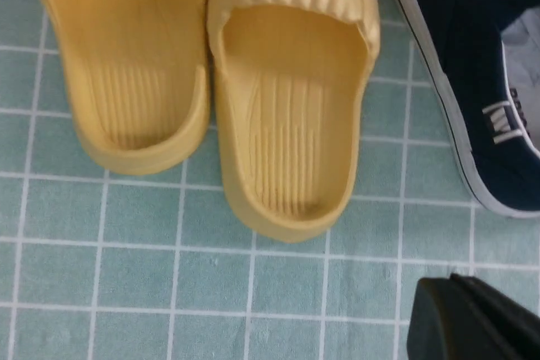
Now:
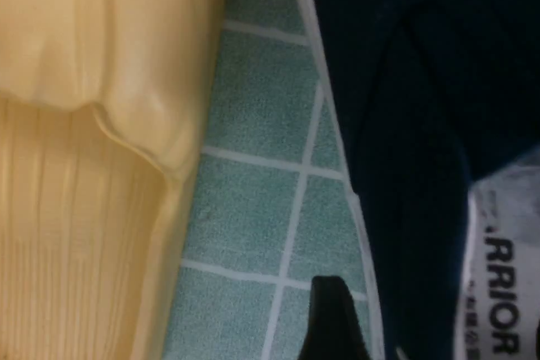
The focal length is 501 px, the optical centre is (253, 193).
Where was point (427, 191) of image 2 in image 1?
[479, 43]
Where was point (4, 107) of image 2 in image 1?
[272, 62]
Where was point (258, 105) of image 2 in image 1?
[381, 55]
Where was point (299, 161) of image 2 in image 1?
[406, 79]
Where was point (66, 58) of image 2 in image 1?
[345, 6]
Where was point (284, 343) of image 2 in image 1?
[412, 175]
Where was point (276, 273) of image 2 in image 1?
[402, 137]
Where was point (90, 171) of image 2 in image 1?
[314, 87]
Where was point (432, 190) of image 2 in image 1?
[481, 41]
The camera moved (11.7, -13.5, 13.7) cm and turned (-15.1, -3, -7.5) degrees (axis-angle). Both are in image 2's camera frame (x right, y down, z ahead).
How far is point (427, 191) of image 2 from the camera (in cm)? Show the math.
Same point in image 1: (479, 43)
Lens distortion: small
Corrected for the turn = (479, 43) rotated by (15.1, 3, 7.5) degrees = (571, -84)
Disparity in y = -84 − 191 = -275 px
Pixels from centre = -84 − 193 = -277 px
Depth = (focal length × move down − pixels from centre × move ahead) ÷ disparity = (501 × (-13.5) − (-277) × 13.7) ÷ (-275) = (-6763.5 − (-3794.9)) ÷ (-275) = -2968.6 ÷ (-275) = 10.8 cm
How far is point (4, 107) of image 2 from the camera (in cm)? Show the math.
Same point in image 1: (272, 62)
Lens distortion: small
Corrected for the turn = (272, 62) rotated by (15.1, 3, 7.5) degrees = (330, -88)
Disparity in x = 330 − 4 = 326 px
Pixels from centre = 330 − 253 = 77 px
Depth = (focal length × move right − pixels from centre × move ahead) ÷ disparity = (501 × 11.7 − 77 × 13.7) ÷ 326 = (5861.7 − 1054.9) ÷ 326 = 4806.8 ÷ 326 = 14.7 cm
